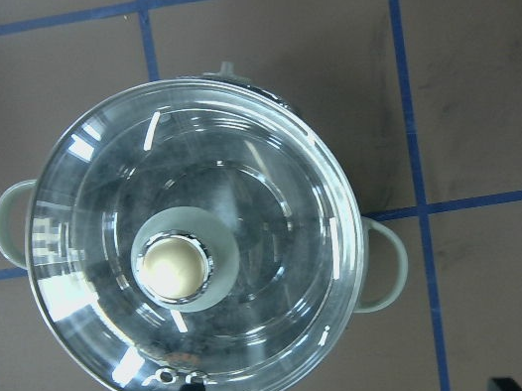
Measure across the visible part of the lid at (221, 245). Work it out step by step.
Actual span ≈ 23.9 cm
Edges: (29, 234), (361, 253)
Span in pixels = √((361 - 29)² + (253 - 234)²) = 333 px
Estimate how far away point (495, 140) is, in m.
0.452
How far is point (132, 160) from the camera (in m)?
0.351
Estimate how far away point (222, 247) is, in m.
0.289
